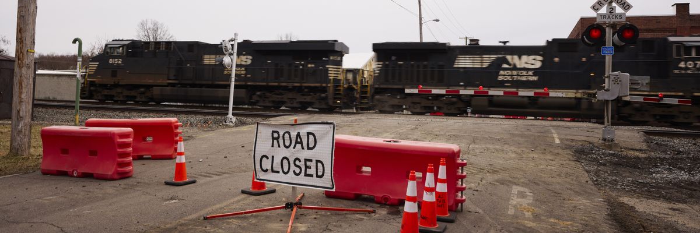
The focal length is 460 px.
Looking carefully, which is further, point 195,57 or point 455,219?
point 195,57

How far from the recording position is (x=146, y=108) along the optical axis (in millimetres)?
20750

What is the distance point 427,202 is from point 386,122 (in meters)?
11.2

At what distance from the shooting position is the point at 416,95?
65.3 feet

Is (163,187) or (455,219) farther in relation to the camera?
(163,187)

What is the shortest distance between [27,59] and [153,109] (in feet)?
36.7

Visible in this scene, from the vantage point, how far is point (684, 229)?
4910mm

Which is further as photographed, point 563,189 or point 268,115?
point 268,115

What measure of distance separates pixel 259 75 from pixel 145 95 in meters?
7.25

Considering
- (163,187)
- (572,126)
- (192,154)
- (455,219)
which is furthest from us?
(572,126)

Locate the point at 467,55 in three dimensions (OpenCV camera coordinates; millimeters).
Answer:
(4983, -2584, 19344)

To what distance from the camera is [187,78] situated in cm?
2378

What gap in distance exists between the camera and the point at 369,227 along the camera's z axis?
4.71 metres

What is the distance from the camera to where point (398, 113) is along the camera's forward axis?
786 inches

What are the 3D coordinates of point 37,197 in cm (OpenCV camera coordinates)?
(-403, 105, 588)

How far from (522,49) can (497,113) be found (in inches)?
108

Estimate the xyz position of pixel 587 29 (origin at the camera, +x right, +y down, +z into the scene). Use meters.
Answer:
(5.59, -2.04, 10.76)

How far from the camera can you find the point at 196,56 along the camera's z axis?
77.9 ft

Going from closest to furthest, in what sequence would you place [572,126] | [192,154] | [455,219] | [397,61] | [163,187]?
[455,219] → [163,187] → [192,154] → [572,126] → [397,61]

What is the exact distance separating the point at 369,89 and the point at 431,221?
54.0ft

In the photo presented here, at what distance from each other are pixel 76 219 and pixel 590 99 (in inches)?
682

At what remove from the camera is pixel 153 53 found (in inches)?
965

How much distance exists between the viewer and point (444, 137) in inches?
468
